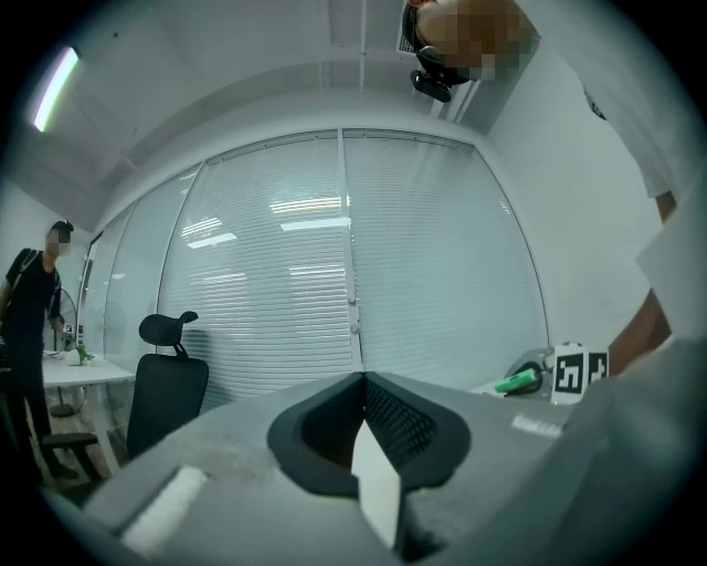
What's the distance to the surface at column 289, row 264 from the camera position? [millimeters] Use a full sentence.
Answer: The range from the camera to the surface at column 289, row 264 is 655 mm.
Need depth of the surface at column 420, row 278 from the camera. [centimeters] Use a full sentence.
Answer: From the lens, the surface at column 420, row 278 is about 65.8 cm away.
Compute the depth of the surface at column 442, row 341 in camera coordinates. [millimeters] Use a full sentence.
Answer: The surface at column 442, row 341 is at a depth of 601 mm.
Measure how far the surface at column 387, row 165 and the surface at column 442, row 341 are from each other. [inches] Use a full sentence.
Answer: Measured in 3D, the distance from the surface at column 387, row 165 to the surface at column 442, row 341 is 36.5 in.
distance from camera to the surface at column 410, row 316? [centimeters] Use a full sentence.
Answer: Looking through the camera, the surface at column 410, row 316 is about 62.2 cm away.
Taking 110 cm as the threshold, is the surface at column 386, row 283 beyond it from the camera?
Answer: no
